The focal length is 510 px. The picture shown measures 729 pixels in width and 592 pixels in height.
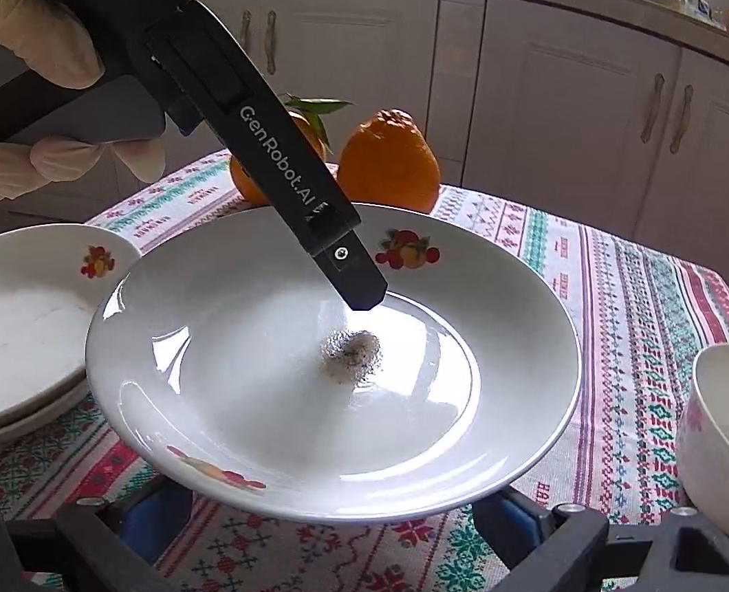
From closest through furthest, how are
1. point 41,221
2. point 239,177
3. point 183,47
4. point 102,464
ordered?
point 183,47 < point 102,464 < point 239,177 < point 41,221

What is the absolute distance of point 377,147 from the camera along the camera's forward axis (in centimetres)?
36.3

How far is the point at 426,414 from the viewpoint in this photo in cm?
16.4

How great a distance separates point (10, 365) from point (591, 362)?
33.6 centimetres

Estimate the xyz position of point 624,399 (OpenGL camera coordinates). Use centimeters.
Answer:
(14.9, -5.5, -26.0)

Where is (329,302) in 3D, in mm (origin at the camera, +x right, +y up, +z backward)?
(-14, -2, -205)

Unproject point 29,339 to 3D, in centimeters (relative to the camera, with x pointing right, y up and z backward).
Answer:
(-19.4, -2.0, -25.1)

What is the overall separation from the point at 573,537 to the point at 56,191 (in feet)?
5.502

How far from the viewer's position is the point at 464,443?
0.499 ft

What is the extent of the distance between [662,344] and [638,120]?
0.725 m

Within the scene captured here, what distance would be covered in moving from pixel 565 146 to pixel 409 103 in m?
0.318

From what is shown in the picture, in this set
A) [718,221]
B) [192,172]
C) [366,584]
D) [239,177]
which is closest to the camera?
[366,584]

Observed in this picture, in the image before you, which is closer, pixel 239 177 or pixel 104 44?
pixel 104 44

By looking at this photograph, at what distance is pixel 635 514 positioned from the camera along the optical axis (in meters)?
0.194

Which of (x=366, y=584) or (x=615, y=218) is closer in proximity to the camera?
(x=366, y=584)

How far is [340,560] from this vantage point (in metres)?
0.170

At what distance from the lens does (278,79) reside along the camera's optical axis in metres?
1.027

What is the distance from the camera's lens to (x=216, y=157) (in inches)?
20.79

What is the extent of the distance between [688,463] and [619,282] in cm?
21.4

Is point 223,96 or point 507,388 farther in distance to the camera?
point 507,388

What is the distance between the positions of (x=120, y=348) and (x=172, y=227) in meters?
0.255

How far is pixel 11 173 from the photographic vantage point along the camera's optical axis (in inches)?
5.79

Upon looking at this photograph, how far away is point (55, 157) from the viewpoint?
0.496ft
